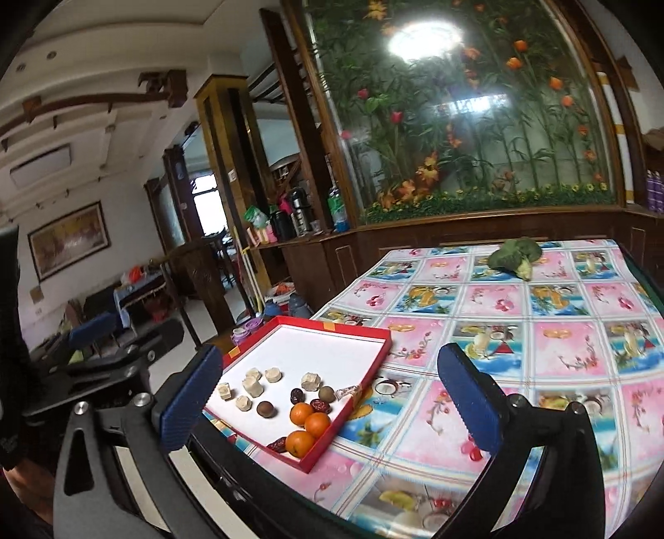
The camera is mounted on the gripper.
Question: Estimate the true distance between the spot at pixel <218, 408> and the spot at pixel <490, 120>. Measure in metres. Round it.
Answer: Around 1.63 meters, point to point.

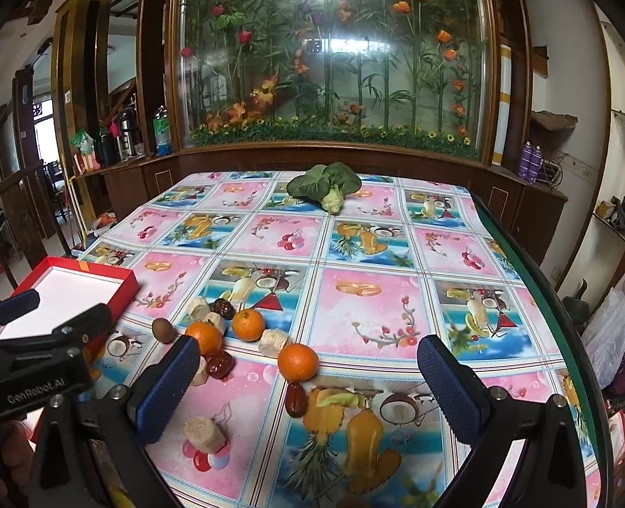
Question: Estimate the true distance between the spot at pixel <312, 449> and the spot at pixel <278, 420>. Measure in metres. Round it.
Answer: Around 0.04 meters, point to point.

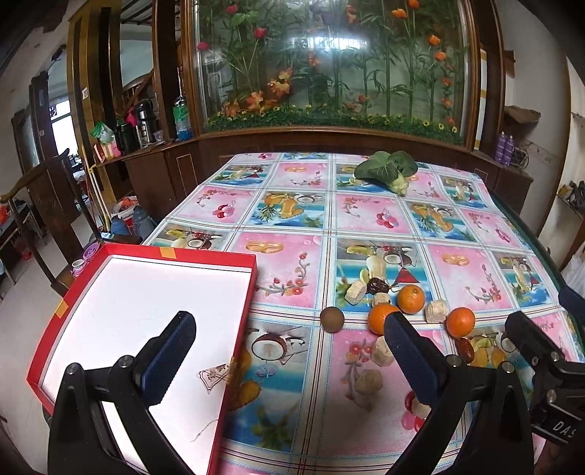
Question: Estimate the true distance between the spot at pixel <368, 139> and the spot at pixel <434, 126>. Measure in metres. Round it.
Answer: Around 0.48 meters, point to point.

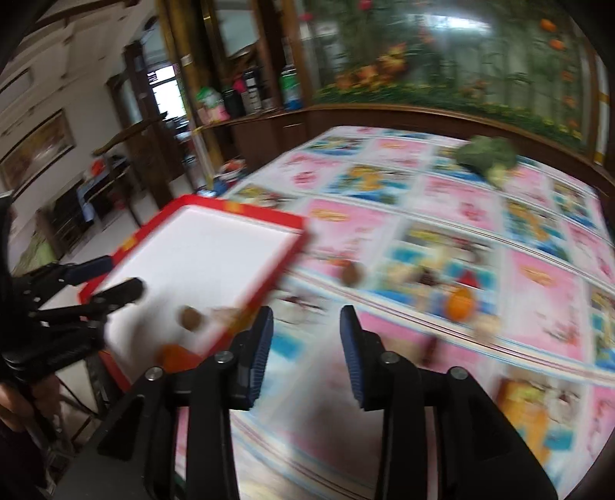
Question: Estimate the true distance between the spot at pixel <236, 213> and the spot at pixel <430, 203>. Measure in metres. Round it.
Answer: Around 0.28 meters, point to point.

